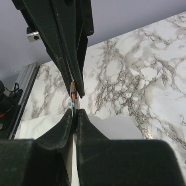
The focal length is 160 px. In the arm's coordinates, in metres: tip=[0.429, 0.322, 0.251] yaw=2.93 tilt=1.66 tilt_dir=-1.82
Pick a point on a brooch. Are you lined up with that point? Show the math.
Brooch: at (73, 94)
Going straight down, the gripper lands at: (125, 180)
Error right in the image ~ 0.005 m (as if seen from straight overhead; perspective puts the point's pixel left of the landing spot)
Error up in the image ~ 0.004 m
Image right, in the arm's axes = (cos(yaw), sin(yaw)) = (cos(2.93), sin(2.93)) = (-0.978, 0.210)
Image up, in the arm's axes = (-sin(yaw), cos(yaw)) = (-0.210, -0.978)
Move = error right * image right + error up * image up = 0.005 * (-0.978, 0.210) + 0.004 * (-0.210, -0.978) = (-0.006, -0.003) m
New position = tip + move = (0.429, 0.322) + (-0.006, -0.003) = (0.423, 0.319) m
Distance to move = sqrt((-0.006)**2 + (-0.003)**2) = 0.007 m
Lined up (within 0.02 m)? 0.007 < 0.02, so yes
